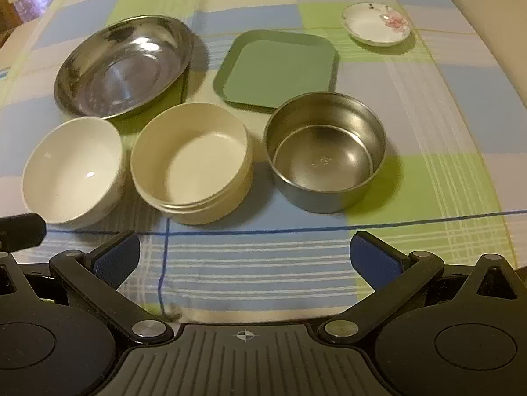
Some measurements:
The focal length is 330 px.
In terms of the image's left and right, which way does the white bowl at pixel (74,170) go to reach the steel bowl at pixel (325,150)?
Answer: right
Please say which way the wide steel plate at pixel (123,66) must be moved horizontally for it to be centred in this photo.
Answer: right
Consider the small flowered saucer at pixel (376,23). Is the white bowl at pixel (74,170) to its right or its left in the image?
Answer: left
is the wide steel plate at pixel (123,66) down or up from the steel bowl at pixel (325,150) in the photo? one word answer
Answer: up
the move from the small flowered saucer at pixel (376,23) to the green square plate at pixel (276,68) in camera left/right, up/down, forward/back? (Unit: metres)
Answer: 0.159 to the left; 0.088 down; 0.028 back
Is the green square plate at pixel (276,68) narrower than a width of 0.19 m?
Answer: yep
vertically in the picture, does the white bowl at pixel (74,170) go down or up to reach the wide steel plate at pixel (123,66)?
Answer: up
